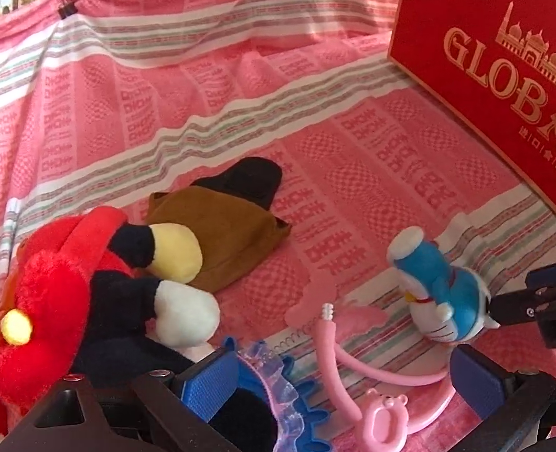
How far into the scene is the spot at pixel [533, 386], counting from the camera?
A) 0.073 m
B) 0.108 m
A)
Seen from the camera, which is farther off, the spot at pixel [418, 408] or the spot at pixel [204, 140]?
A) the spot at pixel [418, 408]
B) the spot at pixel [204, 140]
B)
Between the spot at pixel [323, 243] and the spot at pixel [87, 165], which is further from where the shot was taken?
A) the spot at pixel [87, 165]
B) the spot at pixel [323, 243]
A)
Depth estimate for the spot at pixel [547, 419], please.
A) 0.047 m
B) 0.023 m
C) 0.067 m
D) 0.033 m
C)
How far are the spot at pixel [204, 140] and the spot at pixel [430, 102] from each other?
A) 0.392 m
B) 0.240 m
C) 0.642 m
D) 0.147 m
B)
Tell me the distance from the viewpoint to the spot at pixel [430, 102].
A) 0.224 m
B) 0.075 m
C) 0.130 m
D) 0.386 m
D)
